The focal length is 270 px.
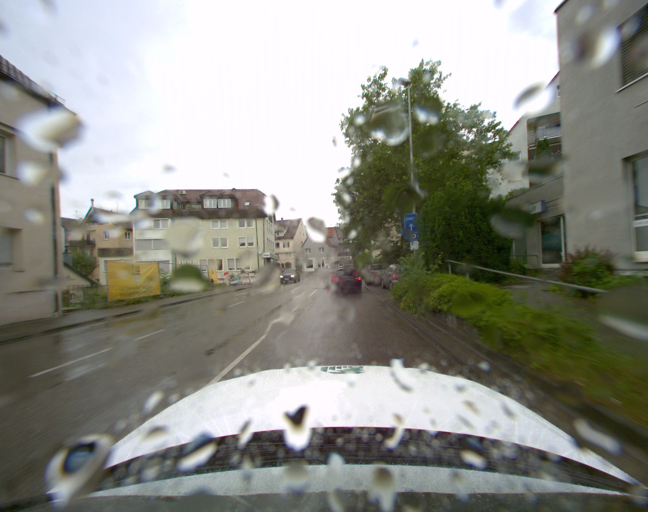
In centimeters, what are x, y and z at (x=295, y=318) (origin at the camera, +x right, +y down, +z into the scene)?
(-84, 186, 802)

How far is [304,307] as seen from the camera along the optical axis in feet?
33.4

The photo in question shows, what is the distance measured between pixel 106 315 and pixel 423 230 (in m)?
12.1

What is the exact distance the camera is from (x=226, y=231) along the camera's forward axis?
39355 millimetres

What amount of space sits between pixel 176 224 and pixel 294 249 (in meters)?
36.6

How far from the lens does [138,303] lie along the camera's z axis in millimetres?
13727

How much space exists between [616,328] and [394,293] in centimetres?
707

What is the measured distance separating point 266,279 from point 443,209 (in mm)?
31426

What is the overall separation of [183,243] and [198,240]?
206cm

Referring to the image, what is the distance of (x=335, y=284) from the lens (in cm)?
1447

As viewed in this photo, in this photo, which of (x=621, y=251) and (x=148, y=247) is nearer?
(x=621, y=251)

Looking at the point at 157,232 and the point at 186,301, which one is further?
the point at 157,232

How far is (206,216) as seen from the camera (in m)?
39.1

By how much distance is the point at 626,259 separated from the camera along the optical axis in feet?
19.2

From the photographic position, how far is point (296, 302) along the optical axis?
1156 centimetres

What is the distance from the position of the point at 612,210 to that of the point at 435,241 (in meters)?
4.43

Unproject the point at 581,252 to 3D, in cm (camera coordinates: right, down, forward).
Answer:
(578, -8, 568)

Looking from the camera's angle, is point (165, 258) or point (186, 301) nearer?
point (186, 301)

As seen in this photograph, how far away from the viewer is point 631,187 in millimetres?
6168

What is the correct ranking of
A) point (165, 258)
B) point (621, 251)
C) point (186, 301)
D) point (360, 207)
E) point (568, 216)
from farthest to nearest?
point (165, 258)
point (360, 207)
point (186, 301)
point (568, 216)
point (621, 251)

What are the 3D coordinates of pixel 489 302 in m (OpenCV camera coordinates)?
(2.90, 0.80, 4.48)

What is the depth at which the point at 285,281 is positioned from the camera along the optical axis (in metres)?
30.8

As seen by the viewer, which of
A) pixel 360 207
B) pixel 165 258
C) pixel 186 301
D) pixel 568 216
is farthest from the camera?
pixel 165 258
